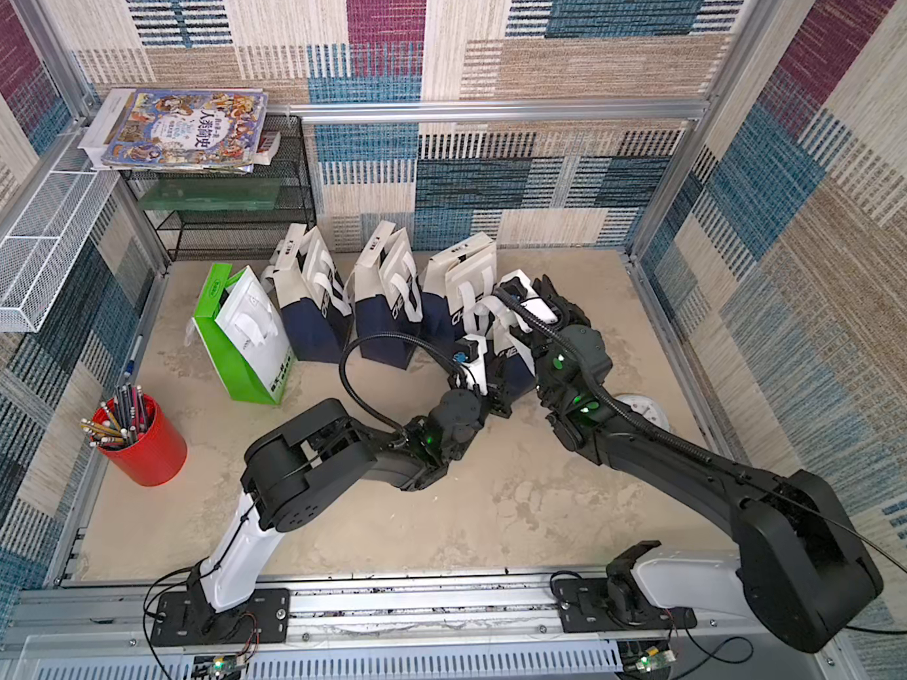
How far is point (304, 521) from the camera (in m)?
0.53
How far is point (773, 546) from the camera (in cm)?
41.7
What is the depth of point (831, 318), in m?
0.73
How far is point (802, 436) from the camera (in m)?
0.79
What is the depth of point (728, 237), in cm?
95.1
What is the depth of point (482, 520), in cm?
84.0
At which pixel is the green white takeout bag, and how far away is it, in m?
(240, 330), 0.808 m
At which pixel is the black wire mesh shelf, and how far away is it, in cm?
(192, 214), 115.9 cm
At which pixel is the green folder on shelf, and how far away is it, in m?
(190, 194), 1.000 m
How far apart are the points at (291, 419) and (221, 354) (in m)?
0.35
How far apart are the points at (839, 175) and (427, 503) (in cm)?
79.8
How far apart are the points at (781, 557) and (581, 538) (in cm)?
44.1
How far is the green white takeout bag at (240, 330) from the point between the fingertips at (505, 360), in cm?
45.4
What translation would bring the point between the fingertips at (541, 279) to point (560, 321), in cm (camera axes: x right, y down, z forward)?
0.2, 6.5, -8.2
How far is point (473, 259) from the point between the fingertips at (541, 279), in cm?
11.6
